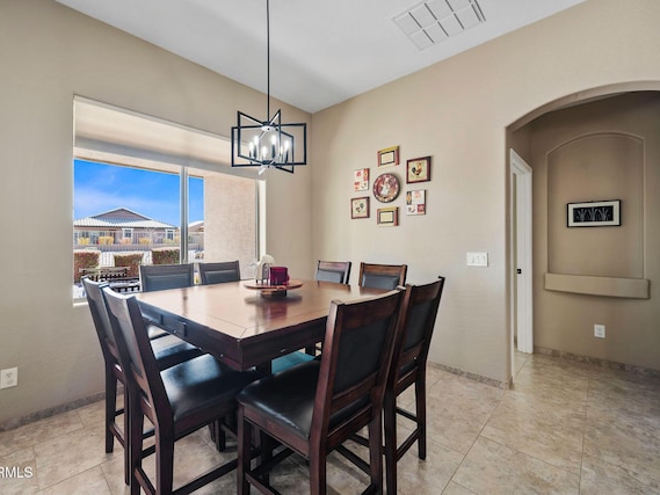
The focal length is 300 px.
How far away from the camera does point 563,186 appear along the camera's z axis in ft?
10.7

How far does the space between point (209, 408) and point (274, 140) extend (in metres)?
1.66

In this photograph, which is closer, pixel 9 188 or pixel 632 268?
pixel 9 188

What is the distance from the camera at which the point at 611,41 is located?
7.04 ft

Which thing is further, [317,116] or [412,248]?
[317,116]

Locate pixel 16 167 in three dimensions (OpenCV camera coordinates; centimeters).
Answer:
(-209, -53, 195)

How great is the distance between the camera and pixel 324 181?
3956 mm

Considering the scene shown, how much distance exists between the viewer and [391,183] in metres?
3.27

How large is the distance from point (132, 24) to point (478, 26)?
2759 millimetres

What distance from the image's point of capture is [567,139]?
3233 millimetres

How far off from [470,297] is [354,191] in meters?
1.71

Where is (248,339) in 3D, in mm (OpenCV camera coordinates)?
(-296, 331, 1084)

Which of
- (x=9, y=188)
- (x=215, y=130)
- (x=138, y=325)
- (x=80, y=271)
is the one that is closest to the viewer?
(x=138, y=325)

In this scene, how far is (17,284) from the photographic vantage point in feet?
6.41

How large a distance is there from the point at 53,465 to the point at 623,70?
167 inches

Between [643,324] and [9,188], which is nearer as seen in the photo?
[9,188]

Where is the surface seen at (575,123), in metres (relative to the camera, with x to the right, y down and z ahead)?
(2.51, -1.27, 3.20)

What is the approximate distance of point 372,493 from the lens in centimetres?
126

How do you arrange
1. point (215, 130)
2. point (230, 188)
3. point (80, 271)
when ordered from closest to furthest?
point (80, 271) < point (215, 130) < point (230, 188)

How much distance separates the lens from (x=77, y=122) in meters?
2.32

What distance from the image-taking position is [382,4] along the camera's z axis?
2227 millimetres

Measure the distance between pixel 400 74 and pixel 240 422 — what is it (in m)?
3.37

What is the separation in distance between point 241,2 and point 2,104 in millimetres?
1734
